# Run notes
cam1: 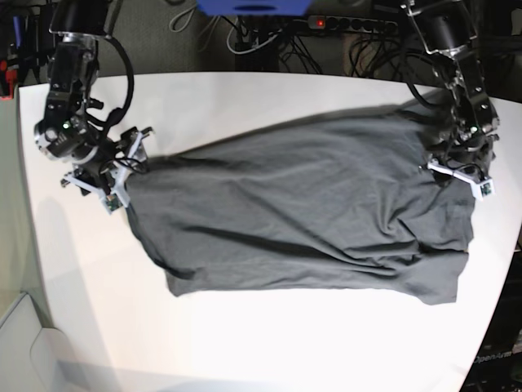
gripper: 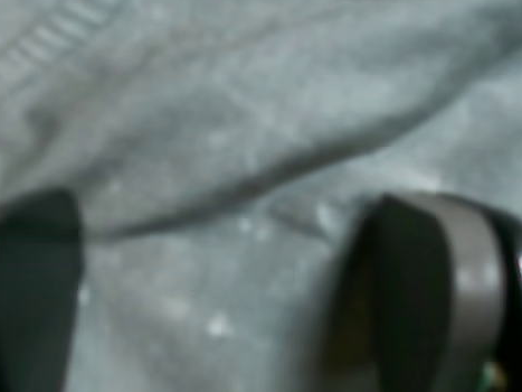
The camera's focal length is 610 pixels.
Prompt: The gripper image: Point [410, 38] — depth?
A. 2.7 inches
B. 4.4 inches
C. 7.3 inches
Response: B

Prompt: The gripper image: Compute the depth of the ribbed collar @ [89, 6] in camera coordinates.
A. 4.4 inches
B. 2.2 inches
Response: A

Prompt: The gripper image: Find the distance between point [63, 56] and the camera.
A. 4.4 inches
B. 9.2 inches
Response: A

